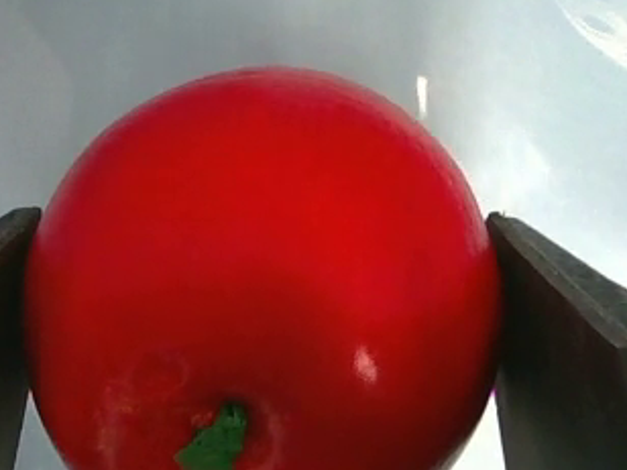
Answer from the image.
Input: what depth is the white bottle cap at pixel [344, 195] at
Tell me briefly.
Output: No white bottle cap in view, so I can't say.
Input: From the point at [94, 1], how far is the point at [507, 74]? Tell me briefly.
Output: Just about 96 millimeters.
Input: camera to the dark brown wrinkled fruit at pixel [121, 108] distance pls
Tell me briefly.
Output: I can't answer that: there isn't a dark brown wrinkled fruit in the photo.
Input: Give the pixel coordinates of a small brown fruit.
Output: There isn't a small brown fruit in this view.
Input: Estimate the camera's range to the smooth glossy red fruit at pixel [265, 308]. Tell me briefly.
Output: I'd say 102 millimeters.
